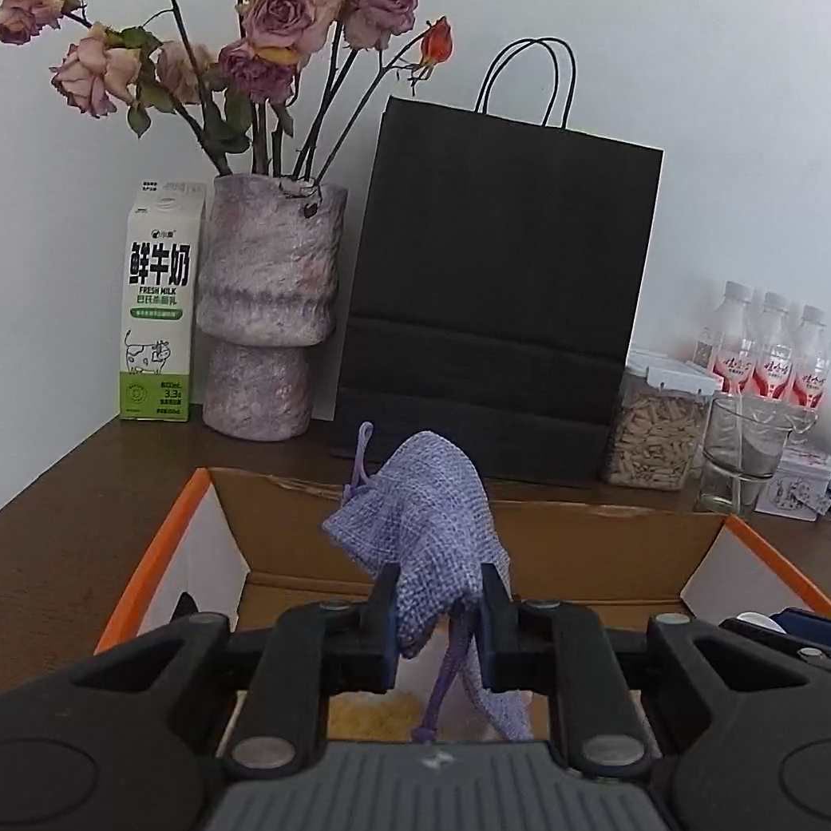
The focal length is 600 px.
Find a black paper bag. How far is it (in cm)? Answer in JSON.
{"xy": [504, 237], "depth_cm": 50.2}
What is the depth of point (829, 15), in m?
0.51
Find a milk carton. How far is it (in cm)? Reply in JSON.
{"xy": [163, 230], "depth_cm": 49.0}
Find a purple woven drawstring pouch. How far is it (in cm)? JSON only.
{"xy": [420, 515], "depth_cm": 15.6}
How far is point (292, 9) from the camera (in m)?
0.34
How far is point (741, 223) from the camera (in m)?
0.60
